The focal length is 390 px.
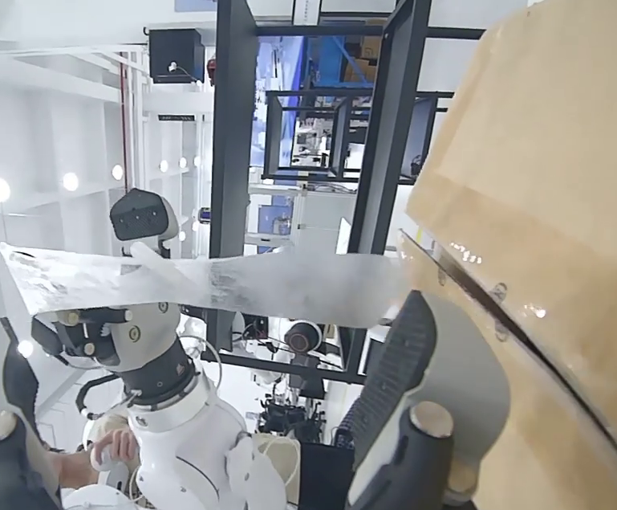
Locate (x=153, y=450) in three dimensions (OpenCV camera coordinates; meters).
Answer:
(-0.122, 0.159, 0.284)

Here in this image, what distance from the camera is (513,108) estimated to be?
19.5 cm

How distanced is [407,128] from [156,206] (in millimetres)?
606

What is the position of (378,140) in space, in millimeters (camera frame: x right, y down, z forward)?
(156, -260, 971)

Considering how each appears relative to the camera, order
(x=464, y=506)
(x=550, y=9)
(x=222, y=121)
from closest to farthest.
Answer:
1. (x=464, y=506)
2. (x=550, y=9)
3. (x=222, y=121)

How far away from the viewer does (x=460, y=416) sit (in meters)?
0.083

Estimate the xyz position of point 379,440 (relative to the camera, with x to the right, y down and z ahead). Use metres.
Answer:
(0.014, 0.039, 0.082)

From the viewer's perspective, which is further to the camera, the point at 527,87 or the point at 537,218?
the point at 527,87

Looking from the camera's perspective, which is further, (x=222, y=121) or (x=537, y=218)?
(x=222, y=121)

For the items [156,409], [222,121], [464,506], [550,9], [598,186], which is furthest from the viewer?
[222,121]

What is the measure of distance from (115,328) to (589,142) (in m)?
0.255

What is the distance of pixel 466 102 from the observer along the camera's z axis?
9.94 inches

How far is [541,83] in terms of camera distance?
0.179 meters

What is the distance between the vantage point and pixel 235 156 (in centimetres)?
86.5

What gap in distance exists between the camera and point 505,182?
7.11 inches

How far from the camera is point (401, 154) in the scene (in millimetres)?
785

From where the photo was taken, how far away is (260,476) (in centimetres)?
33.8

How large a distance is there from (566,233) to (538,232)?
0.044 feet

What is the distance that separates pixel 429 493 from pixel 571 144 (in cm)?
12.8

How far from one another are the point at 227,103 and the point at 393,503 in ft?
2.629

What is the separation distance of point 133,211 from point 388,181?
594mm

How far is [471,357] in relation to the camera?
0.291 feet
